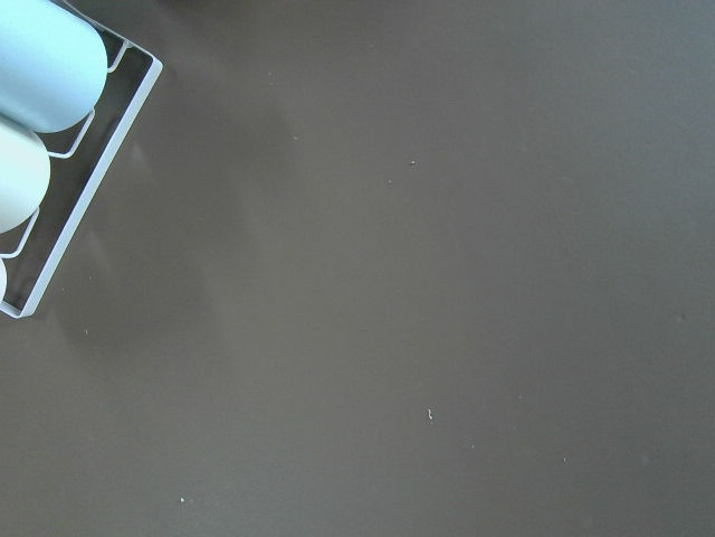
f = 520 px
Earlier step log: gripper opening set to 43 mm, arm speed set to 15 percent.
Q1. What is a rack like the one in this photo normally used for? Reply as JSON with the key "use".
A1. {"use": "holding items upright or in place so they stay neatly separated"}

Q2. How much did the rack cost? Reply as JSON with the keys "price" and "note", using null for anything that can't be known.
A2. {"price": null, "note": "The photo doesn't show what the rack cost, so I can't tell."}

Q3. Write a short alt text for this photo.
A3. A light-coloured rack holding rounded pale items sits at the corner of a mostly bare, dark surface with a few specks on it.

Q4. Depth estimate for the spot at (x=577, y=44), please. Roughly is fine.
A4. Approx. 38 centimeters

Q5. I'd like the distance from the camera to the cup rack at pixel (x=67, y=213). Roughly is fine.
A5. Approx. 40 centimeters

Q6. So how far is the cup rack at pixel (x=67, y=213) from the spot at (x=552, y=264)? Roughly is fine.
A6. Approx. 37 centimeters

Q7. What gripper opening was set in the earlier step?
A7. 43 mm

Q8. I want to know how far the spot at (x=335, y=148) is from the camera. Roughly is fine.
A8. Approx. 39 centimeters

